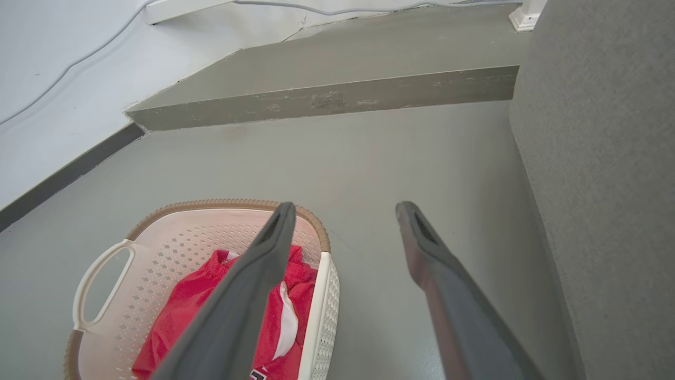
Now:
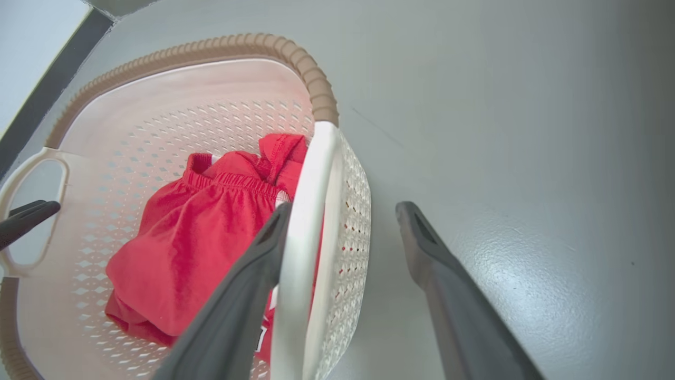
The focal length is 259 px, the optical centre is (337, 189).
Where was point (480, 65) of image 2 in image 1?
hidden
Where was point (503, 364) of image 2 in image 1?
on the gripper
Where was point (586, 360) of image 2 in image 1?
out of view
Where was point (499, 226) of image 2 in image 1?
out of view
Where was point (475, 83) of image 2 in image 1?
hidden
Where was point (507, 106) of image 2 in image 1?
hidden
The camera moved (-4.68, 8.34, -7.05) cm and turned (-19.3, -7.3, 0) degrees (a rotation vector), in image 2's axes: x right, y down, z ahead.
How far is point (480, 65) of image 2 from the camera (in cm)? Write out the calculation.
Match in image 1: hidden, so can't triangulate
Depth by eye ≈ 22.3 cm
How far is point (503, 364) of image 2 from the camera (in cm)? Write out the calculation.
Match in image 1: it moves with the camera, so can't triangulate
Depth by eye ≈ 5.3 cm
